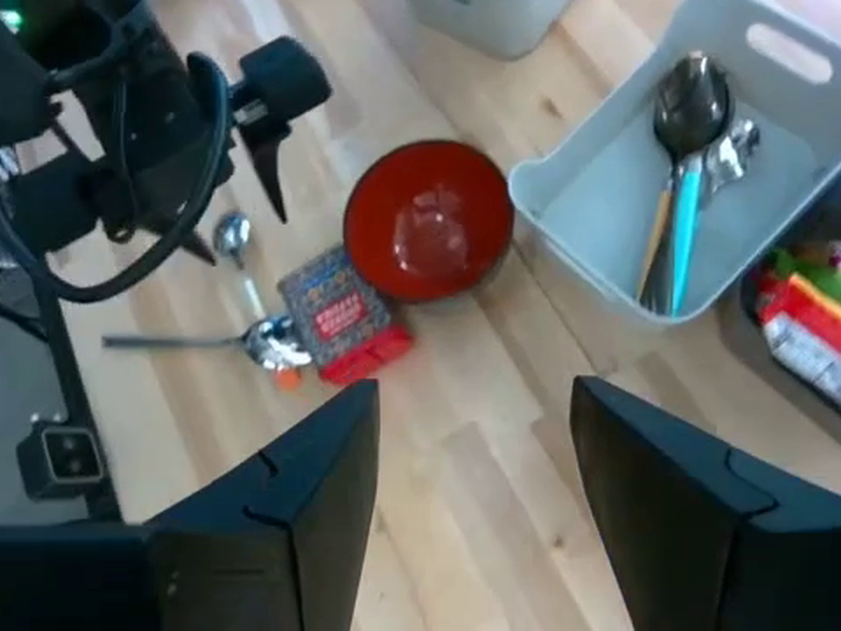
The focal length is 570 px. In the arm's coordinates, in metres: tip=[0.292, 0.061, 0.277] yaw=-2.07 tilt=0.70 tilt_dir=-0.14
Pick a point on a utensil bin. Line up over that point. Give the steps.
Utensil bin: pixel (717, 176)
Where the gripper would land: (575, 458)
Offset right in the image ≈ 0.108 m
Offset up in the image ≈ 0.188 m
Image right, in the arm's axes = (cos(yaw), sin(yaw)) = (cos(-2.07), sin(-2.07)) = (-0.479, -0.878)
Image up, in the arm's axes = (-sin(yaw), cos(yaw)) = (0.878, -0.479)
Move = offset right × image right + offset up × image up = 0.108 × (-0.479, -0.878) + 0.188 × (0.878, -0.479) = (0.113, -0.185) m
Target = tip + move = (0.292, 0.061) + (0.113, -0.185) = (0.405, -0.124) m
Distance to move = √(0.113² + (-0.185)²) = 0.217 m
Lined up before the move (within 0.02 m)? 0.217 ≥ 0.02, so no
